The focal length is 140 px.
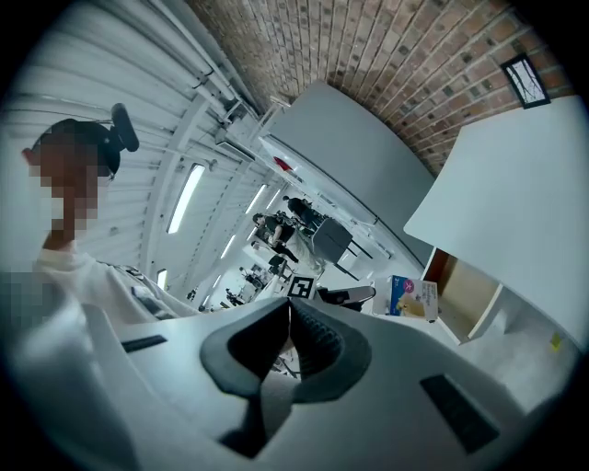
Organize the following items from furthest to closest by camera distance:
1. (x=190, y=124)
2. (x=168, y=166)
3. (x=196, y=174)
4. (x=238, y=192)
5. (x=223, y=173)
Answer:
1. (x=238, y=192)
2. (x=223, y=173)
3. (x=196, y=174)
4. (x=168, y=166)
5. (x=190, y=124)

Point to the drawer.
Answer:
(464, 292)

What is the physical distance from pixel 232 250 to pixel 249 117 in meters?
3.422

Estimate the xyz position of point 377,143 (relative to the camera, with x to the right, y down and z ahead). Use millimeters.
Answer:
(503, -513, 674)

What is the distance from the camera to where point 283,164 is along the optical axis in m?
0.960

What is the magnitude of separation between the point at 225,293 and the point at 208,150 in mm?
4126

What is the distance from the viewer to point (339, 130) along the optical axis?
68.0 cm

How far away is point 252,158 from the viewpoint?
2.896 metres

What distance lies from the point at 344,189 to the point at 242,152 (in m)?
2.441

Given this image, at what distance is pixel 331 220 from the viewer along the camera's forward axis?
144.2cm

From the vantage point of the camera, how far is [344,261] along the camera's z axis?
2.187 metres

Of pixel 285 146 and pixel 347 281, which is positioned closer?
pixel 285 146

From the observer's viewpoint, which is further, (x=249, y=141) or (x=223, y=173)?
(x=223, y=173)

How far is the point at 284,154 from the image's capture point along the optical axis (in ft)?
2.403

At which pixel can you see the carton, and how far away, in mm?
(410,297), 234 mm

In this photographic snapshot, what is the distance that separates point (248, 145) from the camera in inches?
49.27

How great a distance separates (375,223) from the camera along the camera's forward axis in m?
0.771

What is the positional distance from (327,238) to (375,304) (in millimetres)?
1175

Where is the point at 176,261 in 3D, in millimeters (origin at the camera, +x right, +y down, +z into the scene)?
(-3043, 819, 2974)
